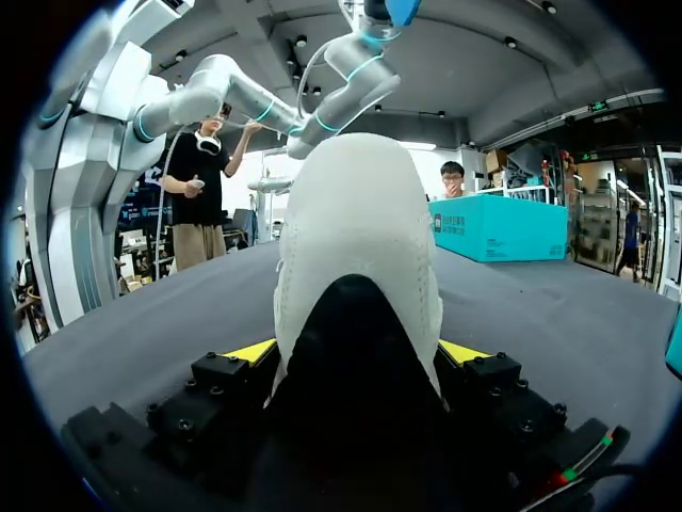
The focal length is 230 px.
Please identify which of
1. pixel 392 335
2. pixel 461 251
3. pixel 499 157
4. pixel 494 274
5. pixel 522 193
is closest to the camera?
pixel 392 335

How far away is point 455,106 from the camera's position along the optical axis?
11.867 feet

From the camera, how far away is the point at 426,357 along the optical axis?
0.09 m

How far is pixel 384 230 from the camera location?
0.270 feet

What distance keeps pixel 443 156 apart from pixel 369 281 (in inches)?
218.13

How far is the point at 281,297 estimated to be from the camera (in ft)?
0.28

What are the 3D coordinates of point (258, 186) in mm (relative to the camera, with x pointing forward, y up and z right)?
(1804, 691, -898)

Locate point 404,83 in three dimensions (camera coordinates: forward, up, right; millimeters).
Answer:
(3131, 3332, 871)

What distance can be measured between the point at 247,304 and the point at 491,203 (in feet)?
1.47

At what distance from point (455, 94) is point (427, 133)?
1.30 metres

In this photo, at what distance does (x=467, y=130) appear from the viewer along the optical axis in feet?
13.93

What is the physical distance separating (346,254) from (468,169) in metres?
5.58

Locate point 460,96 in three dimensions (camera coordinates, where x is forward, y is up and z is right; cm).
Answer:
(318.7, 329.1, 204.7)

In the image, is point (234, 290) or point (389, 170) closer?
point (389, 170)

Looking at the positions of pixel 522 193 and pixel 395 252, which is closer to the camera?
pixel 395 252

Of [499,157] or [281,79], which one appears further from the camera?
[499,157]

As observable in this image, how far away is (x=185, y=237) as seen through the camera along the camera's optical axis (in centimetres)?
102.6

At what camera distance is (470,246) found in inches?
17.67

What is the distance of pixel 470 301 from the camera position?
0.22 m

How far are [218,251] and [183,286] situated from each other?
1157mm

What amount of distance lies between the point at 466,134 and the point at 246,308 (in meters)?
5.79

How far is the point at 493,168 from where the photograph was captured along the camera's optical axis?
12.669 ft

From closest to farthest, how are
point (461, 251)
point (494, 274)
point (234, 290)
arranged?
point (234, 290) → point (494, 274) → point (461, 251)
